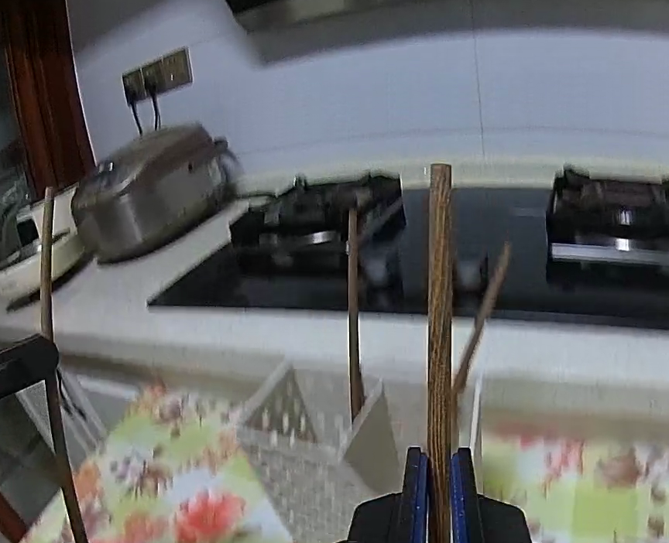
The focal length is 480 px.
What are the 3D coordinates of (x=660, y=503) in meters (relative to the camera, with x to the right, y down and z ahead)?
(0.269, 0.191, 0.294)

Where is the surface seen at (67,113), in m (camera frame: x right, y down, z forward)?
(-0.860, -0.521, 1.283)

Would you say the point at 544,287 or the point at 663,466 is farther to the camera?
the point at 544,287

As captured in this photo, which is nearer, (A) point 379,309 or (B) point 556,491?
(B) point 556,491

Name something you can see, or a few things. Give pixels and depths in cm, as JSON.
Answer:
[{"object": "white slotted utensil basket", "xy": [310, 464], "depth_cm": 27.4}, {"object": "floral tablecloth", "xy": [666, 518], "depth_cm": 27.9}]

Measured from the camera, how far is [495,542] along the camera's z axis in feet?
0.249

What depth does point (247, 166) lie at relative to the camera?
1146 millimetres

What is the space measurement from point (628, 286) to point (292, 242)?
455 mm

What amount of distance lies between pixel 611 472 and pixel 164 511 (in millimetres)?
444

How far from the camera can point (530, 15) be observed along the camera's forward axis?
72.8 centimetres

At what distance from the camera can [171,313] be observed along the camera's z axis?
0.624 meters

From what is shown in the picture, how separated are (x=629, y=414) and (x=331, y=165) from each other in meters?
0.841

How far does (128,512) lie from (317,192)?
0.533 m

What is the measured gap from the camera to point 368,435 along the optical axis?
11.73 inches

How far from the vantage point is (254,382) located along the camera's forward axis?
53.4 cm

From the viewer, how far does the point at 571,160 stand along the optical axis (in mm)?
804

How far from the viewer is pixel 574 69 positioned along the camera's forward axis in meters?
0.733

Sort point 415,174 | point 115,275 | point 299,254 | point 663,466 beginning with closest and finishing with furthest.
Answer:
point 663,466 → point 299,254 → point 115,275 → point 415,174
